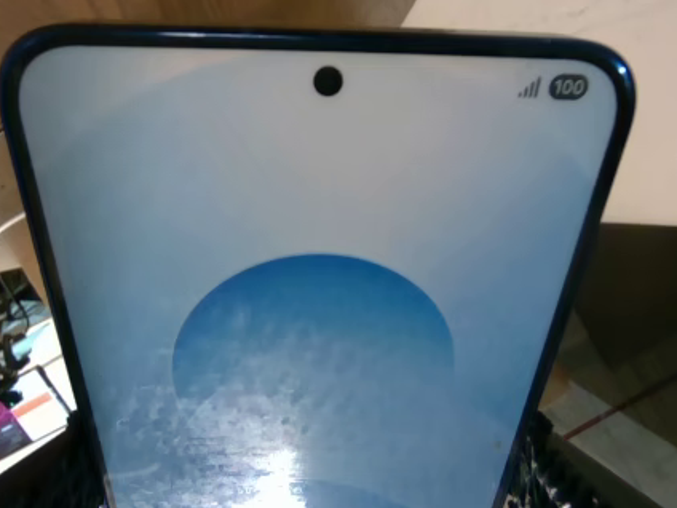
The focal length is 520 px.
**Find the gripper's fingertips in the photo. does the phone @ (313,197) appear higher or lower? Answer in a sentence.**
In the photo, the phone @ (313,197) appears higher than the gripper's fingertips.

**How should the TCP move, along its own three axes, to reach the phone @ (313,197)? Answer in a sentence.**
The move is 1 mm to the right, 52 mm up and 9 mm back.

